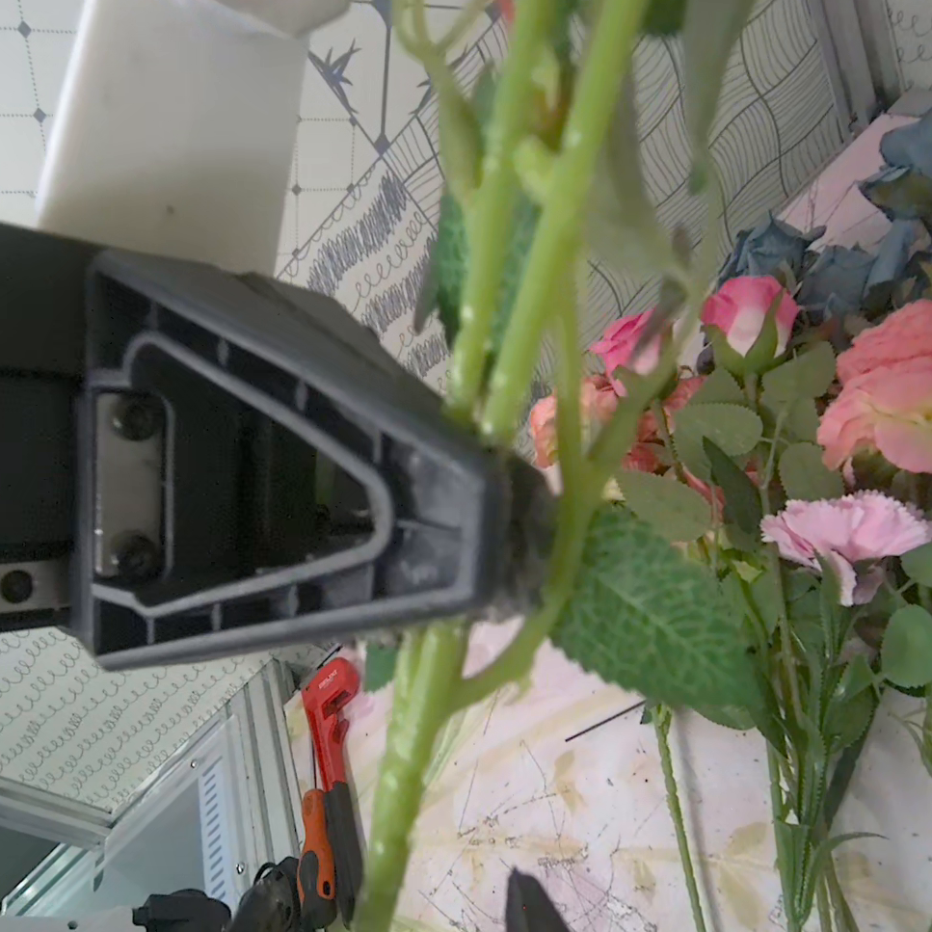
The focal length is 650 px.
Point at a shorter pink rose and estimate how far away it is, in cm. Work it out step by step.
Pixel: (916, 411)
Opposite edges: (914, 361), (919, 472)
Size in the image = sqrt((919 - 914)^2 + (472 - 361)^2) = 111 px
True size: about 4.8 cm
Depth = focal length * true size / size in the image = 650 * 4.8 / 111 = 28.1 cm
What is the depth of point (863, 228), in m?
0.445
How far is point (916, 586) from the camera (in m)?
0.305
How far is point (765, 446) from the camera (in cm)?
35.9
